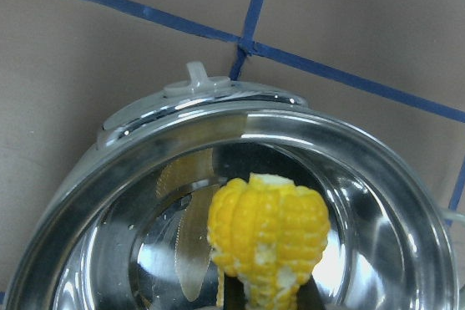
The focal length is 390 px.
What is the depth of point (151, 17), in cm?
29.1
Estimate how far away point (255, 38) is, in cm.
31.0
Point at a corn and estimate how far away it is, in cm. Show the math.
Location: (268, 223)
Edges: (214, 262), (316, 262)
Size in pixels = 316 - 214 = 102 px
Physical size ~ 3.7 cm
Distance = focal length * physical size / size in pixels = 390 * 3.7 / 102 = 14.1 cm
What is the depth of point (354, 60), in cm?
33.0
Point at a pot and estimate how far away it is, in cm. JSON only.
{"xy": [115, 262], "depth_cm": 26.8}
